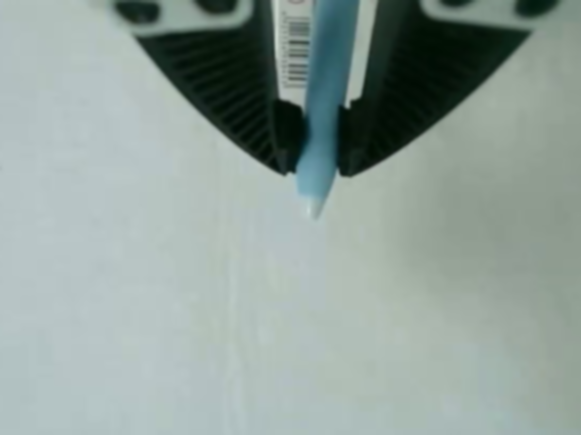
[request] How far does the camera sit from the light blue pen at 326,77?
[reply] 13.4 cm
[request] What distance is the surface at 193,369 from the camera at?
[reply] 21.8 cm
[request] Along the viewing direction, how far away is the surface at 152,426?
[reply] 21.8 cm
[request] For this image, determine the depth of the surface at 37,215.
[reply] 22.4 cm
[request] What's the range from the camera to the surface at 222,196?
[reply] 21.9 cm
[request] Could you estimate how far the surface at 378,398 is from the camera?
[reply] 21.2 cm
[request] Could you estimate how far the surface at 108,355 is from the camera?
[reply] 22.1 cm
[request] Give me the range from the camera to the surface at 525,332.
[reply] 20.9 cm
